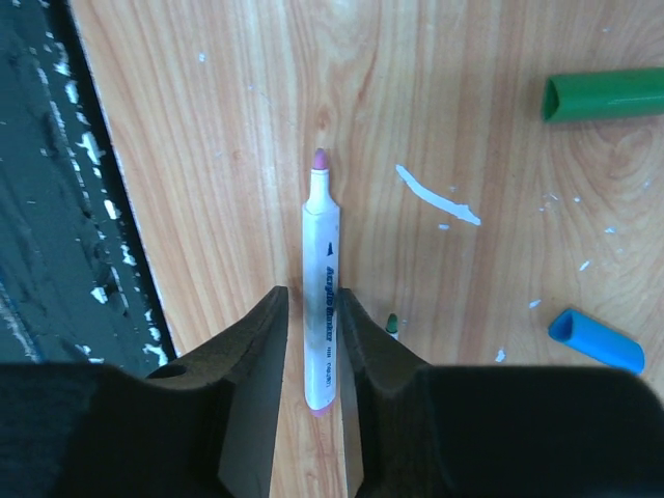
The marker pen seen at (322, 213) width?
About 0.013 m across.
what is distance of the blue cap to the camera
Close to 0.138 m.
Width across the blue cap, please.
I'd put it at 0.012 m.
